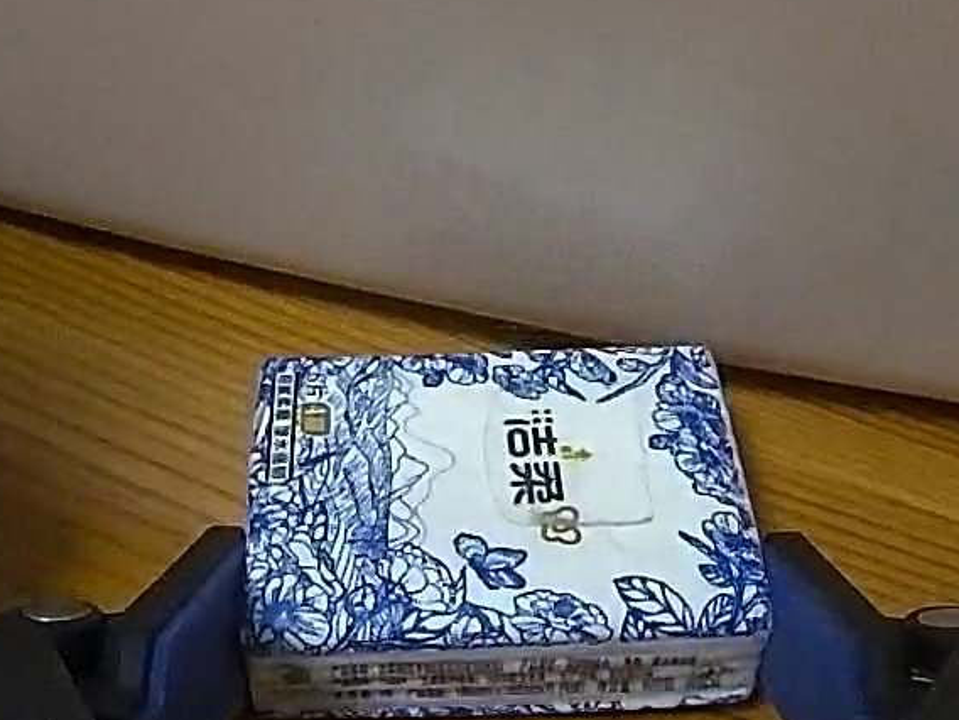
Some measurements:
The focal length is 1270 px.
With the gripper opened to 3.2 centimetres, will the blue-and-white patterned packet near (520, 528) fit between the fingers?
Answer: No.
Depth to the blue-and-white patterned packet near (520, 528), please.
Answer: Around 13.5 centimetres.
